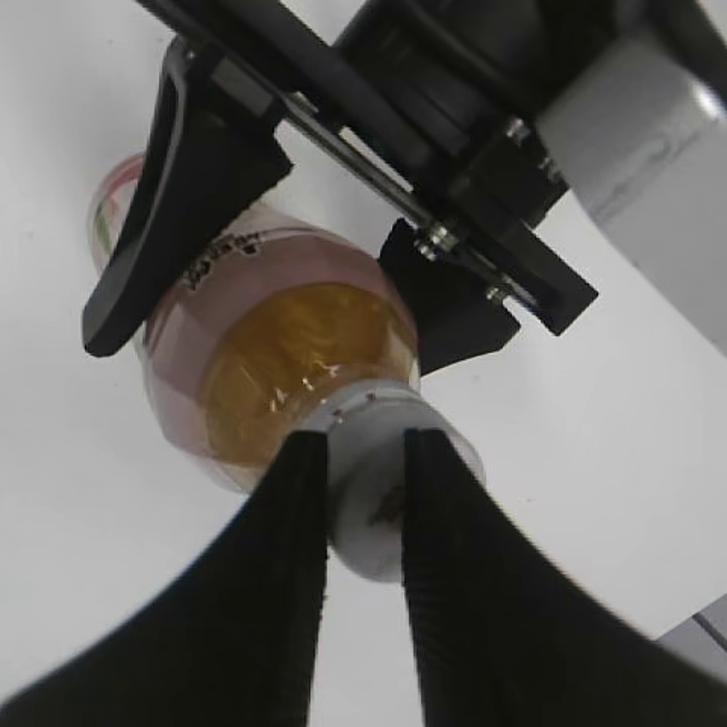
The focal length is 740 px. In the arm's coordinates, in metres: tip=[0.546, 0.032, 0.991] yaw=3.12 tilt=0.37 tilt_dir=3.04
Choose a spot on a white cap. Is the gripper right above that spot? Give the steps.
White cap: at (374, 502)
Where the gripper would land: (368, 492)
Offset right in the picture ≈ -0.002 m
Offset up in the picture ≈ 0.004 m
Picture right, in the arm's axes = (cos(yaw), sin(yaw)) = (cos(3.12), sin(3.12)) = (-1.000, 0.022)
Picture up, in the arm's axes = (-sin(yaw), cos(yaw)) = (-0.022, -1.000)
Move = offset right × picture right + offset up × picture up = -0.002 × (-1.000, 0.022) + 0.004 × (-0.022, -1.000) = (0.002, -0.004) m
Goal = tip + move = (0.546, 0.032) + (0.002, -0.004) = (0.548, 0.028) m
Distance to move = √(0.002² + (-0.004)²) = 0.004 m
Lined up (within 0.02 m)? 0.004 < 0.02, so yes
